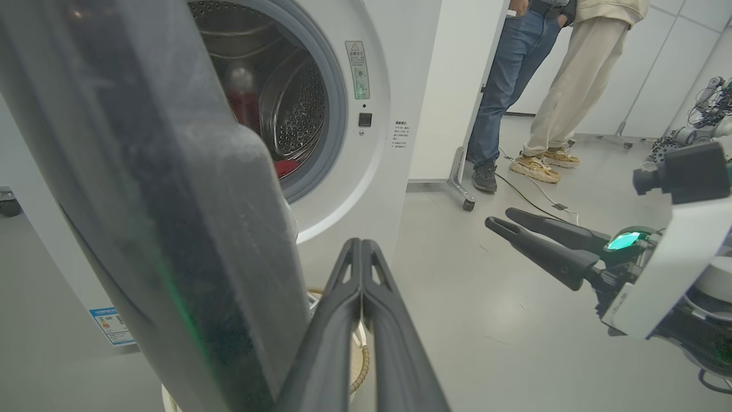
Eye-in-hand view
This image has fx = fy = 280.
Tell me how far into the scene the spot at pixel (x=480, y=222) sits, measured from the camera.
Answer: Approx. 1327 millimetres
